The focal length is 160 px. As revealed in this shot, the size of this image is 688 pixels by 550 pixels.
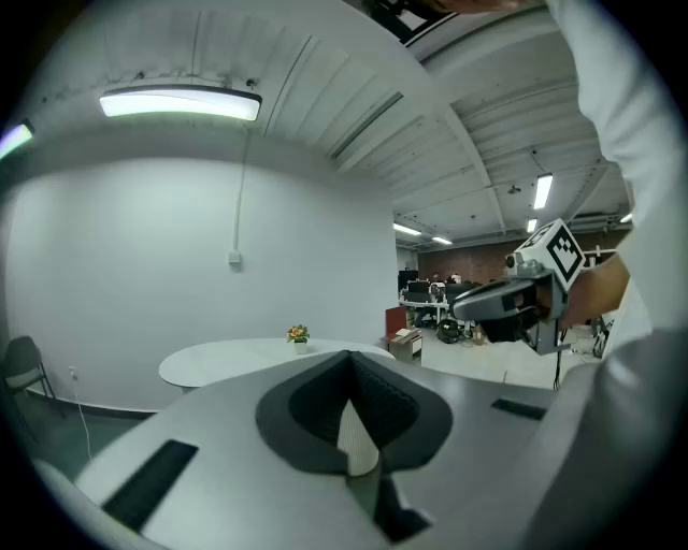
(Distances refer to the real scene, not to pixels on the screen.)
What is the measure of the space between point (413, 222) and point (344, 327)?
3.109 metres

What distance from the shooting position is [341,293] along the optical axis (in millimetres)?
1601

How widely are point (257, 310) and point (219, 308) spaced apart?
0.286 metres

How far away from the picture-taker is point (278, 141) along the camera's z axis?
128.3 centimetres

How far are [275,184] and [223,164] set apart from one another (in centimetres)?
49.7

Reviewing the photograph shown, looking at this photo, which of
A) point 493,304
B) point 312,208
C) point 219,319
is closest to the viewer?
point 493,304

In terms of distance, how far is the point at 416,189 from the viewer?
87.94 inches

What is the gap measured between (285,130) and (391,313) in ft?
7.738

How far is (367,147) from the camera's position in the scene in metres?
1.343

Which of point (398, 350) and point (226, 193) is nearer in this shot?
point (226, 193)

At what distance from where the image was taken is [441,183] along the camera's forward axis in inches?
80.06

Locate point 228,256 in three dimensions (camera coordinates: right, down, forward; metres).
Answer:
(-0.873, -0.133, 1.056)

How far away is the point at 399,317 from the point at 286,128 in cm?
251.2

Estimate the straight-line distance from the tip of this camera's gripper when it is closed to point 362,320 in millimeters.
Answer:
1696

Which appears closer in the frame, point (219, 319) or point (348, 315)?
point (219, 319)

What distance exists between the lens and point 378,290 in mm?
1900

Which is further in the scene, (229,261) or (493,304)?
(229,261)

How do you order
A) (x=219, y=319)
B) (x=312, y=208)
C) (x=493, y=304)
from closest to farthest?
(x=493, y=304) < (x=219, y=319) < (x=312, y=208)

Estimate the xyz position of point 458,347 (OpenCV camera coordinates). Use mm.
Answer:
(1975, 1289, 2359)

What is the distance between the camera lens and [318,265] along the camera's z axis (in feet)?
4.854

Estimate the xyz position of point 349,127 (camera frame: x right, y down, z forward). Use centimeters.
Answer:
(4.3, -142.1, 125.1)

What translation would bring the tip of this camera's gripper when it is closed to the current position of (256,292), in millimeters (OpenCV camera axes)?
(-703, 94, 1061)

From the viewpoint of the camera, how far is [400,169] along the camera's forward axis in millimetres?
1860

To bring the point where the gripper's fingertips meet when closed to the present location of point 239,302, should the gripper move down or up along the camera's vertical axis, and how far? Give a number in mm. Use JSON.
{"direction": "down", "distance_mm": 163}

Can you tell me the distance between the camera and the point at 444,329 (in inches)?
107.54

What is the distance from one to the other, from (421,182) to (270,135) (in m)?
2.052

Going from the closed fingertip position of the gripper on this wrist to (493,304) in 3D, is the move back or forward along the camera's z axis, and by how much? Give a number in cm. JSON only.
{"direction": "forward", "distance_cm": 2.8}
